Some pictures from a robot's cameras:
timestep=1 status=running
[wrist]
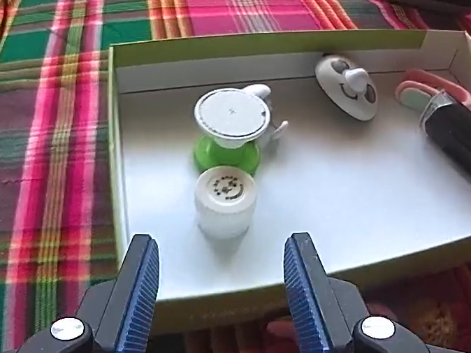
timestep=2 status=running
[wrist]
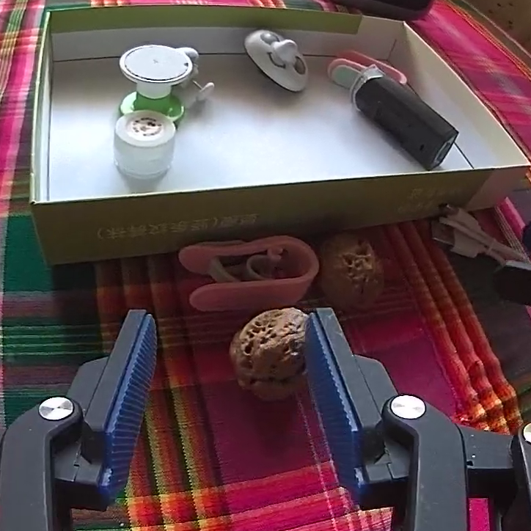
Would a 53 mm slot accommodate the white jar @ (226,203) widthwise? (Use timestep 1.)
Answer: yes
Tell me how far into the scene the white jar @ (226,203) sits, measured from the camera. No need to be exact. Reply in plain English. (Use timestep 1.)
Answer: I'd say 176 mm.
